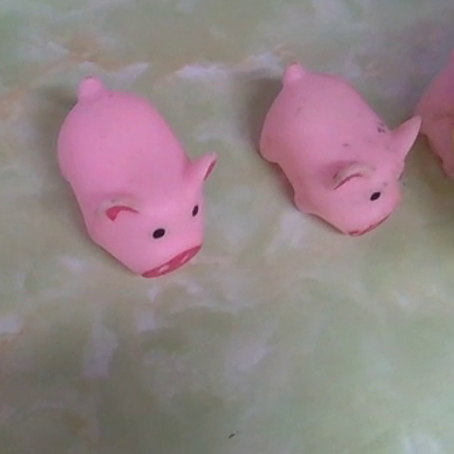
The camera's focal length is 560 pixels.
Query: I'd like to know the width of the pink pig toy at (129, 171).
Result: 0.044 m
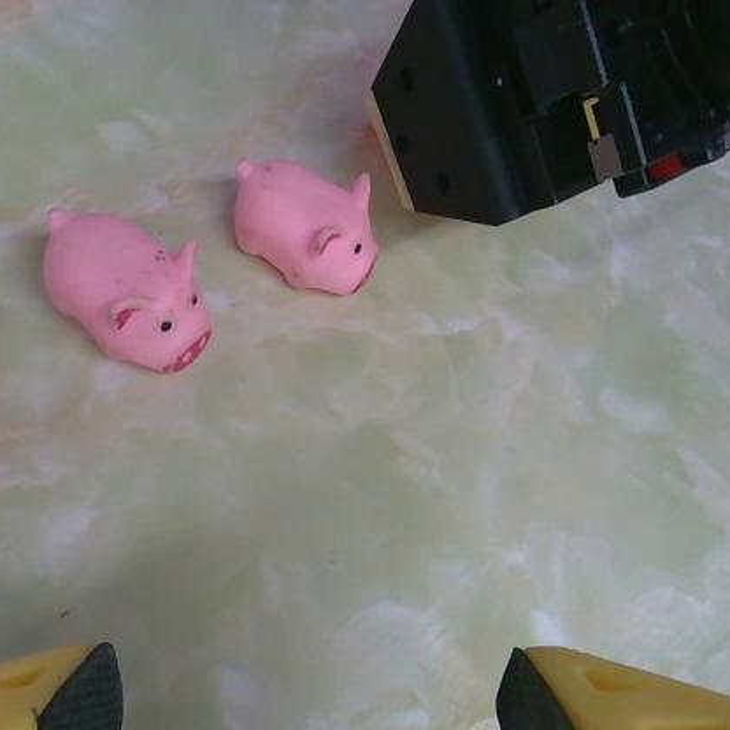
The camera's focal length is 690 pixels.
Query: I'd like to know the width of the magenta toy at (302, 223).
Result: 0.040 m
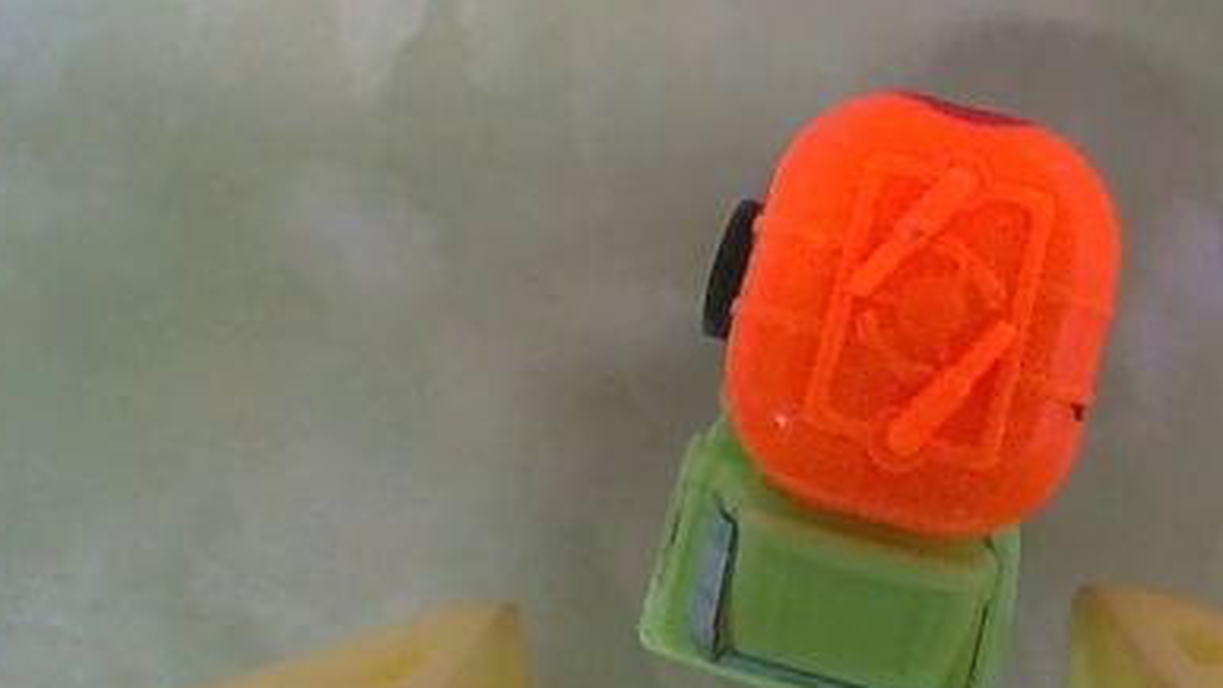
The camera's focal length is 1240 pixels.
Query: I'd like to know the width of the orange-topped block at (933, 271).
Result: 0.025 m
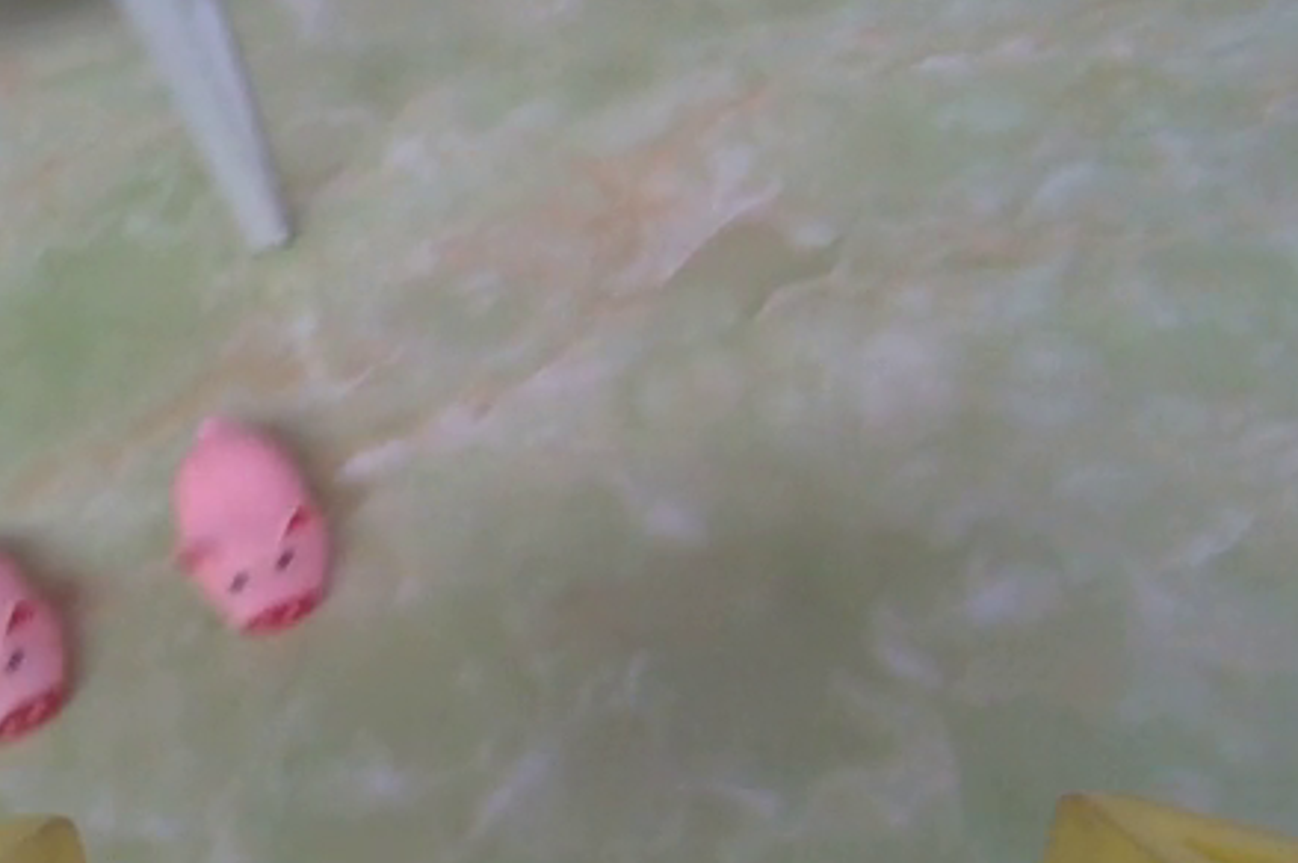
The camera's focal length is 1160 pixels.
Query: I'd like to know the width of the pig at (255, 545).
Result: 0.033 m
